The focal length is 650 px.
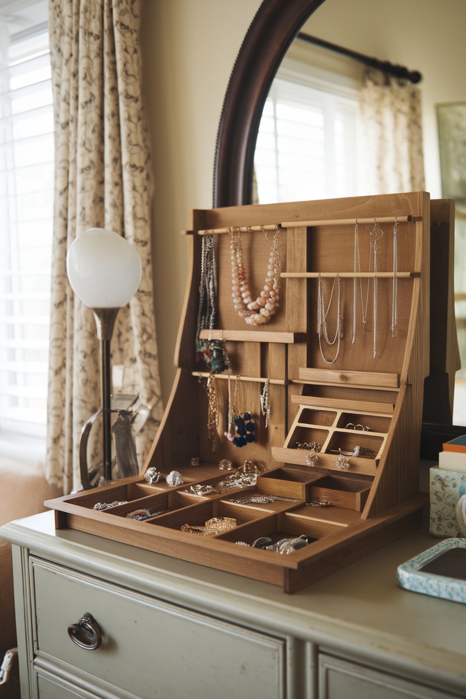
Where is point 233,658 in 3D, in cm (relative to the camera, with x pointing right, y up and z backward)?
(0, -45, -93)

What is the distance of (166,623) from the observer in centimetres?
101

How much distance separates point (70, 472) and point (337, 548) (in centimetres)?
130

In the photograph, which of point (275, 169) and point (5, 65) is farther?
point (5, 65)

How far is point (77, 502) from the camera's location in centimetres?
121

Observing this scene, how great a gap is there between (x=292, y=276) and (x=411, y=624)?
2.38 feet

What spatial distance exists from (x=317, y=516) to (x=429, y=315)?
0.44m

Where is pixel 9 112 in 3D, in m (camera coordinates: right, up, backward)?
(-0.88, 0.93, -2.55)

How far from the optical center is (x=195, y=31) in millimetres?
1771

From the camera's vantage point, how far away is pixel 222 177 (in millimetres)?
1676

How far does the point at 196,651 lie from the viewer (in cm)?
97

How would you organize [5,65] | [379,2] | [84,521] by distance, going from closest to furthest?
[84,521]
[379,2]
[5,65]

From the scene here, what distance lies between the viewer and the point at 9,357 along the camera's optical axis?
269cm

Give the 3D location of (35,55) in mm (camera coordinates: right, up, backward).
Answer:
(-735, 1095, -2406)

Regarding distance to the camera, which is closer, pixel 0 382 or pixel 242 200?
pixel 242 200

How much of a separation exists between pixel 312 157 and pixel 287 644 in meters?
1.08

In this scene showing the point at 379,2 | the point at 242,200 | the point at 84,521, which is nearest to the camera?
the point at 84,521

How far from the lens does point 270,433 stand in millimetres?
1410

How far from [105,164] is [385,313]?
1057 millimetres

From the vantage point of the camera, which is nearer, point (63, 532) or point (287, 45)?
point (63, 532)

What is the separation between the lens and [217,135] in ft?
5.64

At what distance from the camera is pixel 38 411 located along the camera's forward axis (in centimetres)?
259

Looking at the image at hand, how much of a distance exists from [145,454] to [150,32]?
1235mm
